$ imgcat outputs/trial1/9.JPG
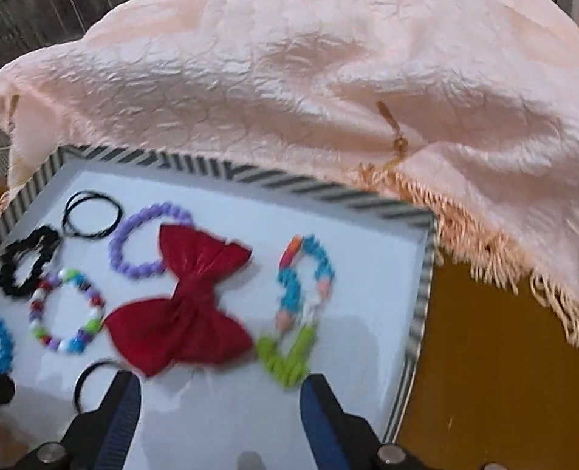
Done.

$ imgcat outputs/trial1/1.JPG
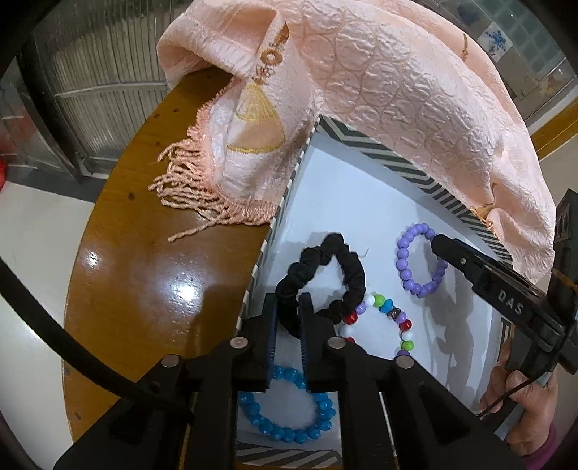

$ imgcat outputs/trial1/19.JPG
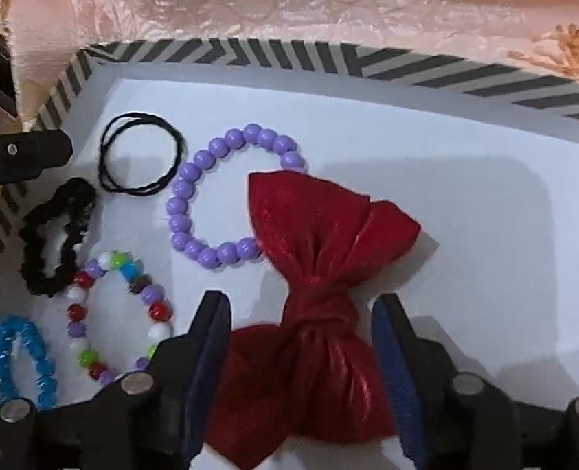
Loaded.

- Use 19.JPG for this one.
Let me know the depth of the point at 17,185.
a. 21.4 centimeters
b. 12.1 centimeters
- a. 21.4 centimeters
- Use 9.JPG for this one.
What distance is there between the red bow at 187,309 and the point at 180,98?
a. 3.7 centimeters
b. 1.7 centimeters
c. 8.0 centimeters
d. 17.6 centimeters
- d. 17.6 centimeters
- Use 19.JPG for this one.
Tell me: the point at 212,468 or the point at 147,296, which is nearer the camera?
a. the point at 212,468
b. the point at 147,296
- a. the point at 212,468
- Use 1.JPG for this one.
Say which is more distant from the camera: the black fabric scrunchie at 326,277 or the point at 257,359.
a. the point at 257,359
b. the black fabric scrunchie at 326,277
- b. the black fabric scrunchie at 326,277
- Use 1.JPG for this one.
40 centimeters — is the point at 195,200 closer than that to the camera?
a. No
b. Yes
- b. Yes
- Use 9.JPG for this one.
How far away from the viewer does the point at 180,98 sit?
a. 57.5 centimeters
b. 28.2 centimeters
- b. 28.2 centimeters
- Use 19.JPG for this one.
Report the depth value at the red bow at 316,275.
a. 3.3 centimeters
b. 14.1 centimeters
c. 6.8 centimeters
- b. 14.1 centimeters
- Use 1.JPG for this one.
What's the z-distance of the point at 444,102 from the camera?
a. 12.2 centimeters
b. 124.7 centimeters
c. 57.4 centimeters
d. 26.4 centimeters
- a. 12.2 centimeters
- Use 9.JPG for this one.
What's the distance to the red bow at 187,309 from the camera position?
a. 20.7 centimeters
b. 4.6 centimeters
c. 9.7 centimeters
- a. 20.7 centimeters
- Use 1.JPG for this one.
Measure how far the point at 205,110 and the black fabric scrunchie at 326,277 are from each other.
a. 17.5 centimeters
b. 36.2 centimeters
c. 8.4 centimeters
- a. 17.5 centimeters
